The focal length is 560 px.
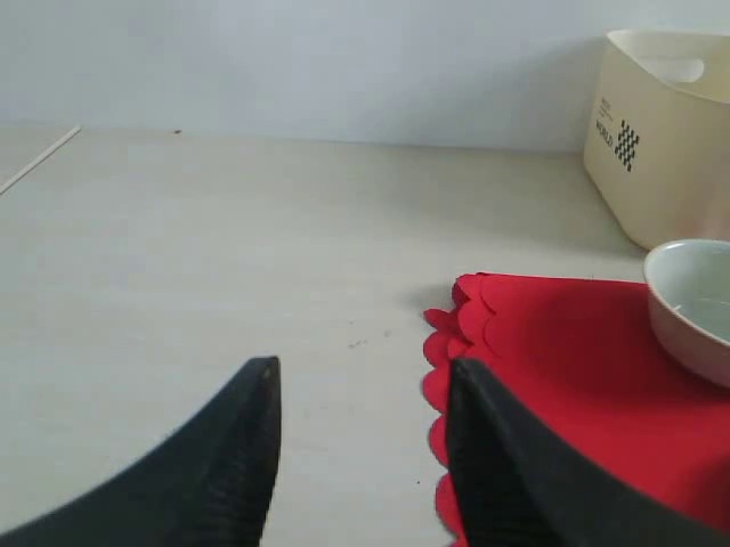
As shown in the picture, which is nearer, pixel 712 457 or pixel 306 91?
pixel 712 457

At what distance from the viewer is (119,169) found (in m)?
0.56

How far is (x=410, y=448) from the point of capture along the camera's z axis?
0.30 metres

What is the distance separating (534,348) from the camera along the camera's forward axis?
0.35 m

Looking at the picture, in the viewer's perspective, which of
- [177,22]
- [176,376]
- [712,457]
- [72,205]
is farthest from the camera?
[177,22]

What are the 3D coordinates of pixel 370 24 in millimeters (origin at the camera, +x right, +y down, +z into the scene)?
(7, -226, 570)

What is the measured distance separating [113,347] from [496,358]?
9.43 inches

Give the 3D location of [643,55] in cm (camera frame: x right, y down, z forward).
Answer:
(27.6, -19.0, 55.7)

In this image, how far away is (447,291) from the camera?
413mm

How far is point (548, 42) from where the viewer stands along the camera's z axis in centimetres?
56.9

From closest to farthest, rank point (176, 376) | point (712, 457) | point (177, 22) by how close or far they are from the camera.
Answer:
point (712, 457)
point (176, 376)
point (177, 22)

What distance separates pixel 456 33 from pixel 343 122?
0.496 ft

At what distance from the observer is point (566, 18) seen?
0.56 metres

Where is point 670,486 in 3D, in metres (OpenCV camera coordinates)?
(0.149, 0.116, 0.276)

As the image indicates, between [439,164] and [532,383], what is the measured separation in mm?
318

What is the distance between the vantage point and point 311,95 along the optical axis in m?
0.61

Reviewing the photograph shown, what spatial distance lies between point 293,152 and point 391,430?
380mm

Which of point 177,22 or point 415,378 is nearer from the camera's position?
point 415,378

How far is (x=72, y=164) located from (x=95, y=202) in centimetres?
9.0

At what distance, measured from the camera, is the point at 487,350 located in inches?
13.83

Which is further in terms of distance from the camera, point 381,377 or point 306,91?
point 306,91

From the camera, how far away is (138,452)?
0.29 metres

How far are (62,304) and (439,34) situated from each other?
0.42 metres
